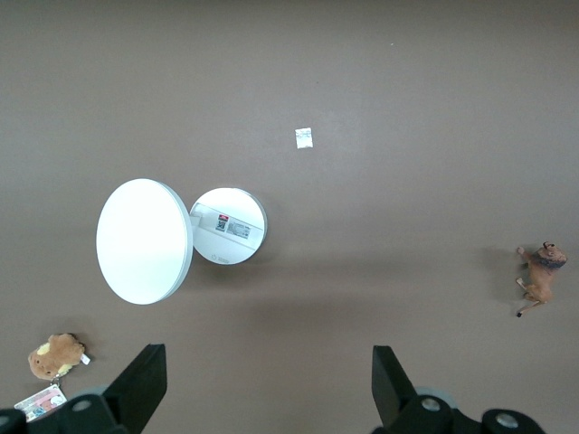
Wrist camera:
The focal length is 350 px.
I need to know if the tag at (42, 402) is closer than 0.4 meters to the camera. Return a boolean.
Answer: false
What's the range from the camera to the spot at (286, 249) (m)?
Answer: 0.560 meters
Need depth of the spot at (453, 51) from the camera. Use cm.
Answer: 52.2 centimeters
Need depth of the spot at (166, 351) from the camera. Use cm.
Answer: 58.4 centimeters
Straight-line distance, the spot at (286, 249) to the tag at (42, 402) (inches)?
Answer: 19.5 inches
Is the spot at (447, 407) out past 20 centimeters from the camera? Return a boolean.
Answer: false
